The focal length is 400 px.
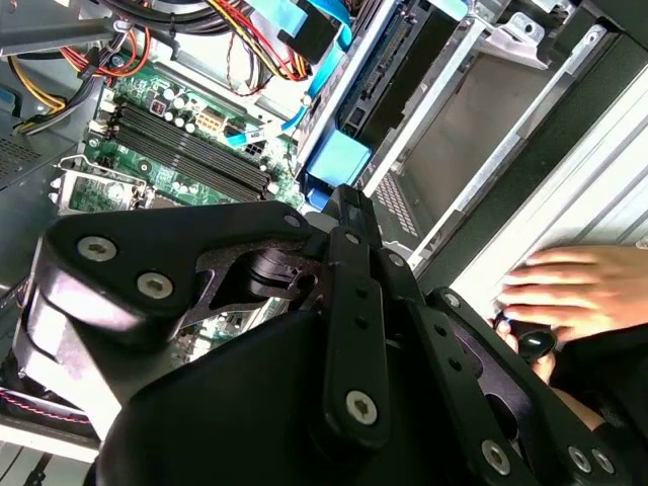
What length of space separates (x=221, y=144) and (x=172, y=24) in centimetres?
9.9

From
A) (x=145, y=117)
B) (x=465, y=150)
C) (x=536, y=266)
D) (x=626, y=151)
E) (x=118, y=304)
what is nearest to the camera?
(x=118, y=304)

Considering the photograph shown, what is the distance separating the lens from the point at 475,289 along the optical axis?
0.444 metres

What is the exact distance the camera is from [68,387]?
0.242ft

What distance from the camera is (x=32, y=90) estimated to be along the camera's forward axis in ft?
0.870

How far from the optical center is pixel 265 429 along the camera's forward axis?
0.062m

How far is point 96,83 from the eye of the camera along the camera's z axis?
1.012 feet

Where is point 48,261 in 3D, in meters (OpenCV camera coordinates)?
(-0.046, 0.004, 0.067)

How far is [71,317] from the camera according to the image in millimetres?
69

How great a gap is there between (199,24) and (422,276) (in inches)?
8.43

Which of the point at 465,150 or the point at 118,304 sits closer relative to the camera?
the point at 118,304

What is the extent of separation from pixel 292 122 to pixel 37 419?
28.6cm

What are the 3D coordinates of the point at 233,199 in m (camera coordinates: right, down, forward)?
(-0.081, -0.037, 0.364)

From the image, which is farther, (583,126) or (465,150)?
(465,150)

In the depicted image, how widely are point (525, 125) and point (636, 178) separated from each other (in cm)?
28.5

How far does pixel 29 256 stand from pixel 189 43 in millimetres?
234

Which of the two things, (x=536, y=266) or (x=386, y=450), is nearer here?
(x=386, y=450)

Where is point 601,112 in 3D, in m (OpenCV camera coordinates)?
(0.123, -0.056, 0.174)

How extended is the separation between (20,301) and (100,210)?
0.112m

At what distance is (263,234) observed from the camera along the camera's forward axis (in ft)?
0.338

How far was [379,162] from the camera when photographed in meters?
0.206

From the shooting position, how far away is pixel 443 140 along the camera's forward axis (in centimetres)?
30.7

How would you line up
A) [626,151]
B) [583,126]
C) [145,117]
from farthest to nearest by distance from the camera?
[626,151]
[145,117]
[583,126]
